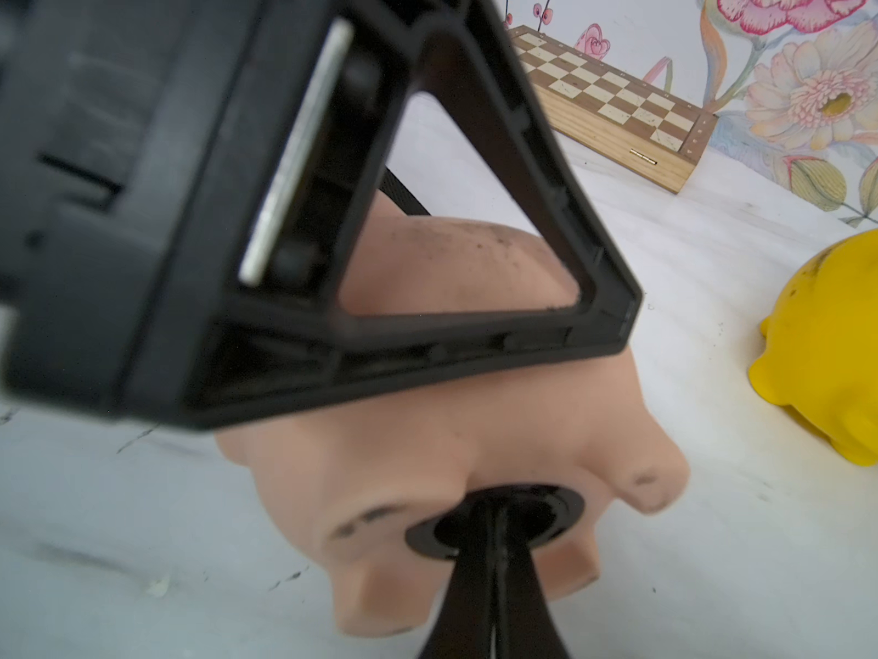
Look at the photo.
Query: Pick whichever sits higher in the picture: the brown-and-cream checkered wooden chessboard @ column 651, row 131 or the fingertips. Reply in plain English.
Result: The brown-and-cream checkered wooden chessboard @ column 651, row 131 is higher in the picture.
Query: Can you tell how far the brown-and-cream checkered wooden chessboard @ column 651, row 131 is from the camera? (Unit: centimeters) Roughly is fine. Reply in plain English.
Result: The depth of the brown-and-cream checkered wooden chessboard @ column 651, row 131 is 33 cm.
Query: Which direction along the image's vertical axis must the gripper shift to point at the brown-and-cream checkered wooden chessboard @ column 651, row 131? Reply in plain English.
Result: In the camera picture, the jaws need to travel toward the brown-and-cream checkered wooden chessboard @ column 651, row 131 by going up.
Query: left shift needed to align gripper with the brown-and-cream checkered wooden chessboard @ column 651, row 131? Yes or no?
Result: no
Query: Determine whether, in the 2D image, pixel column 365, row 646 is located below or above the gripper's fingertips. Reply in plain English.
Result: In the 2D image, pixel column 365, row 646 is below the gripper's fingertips.
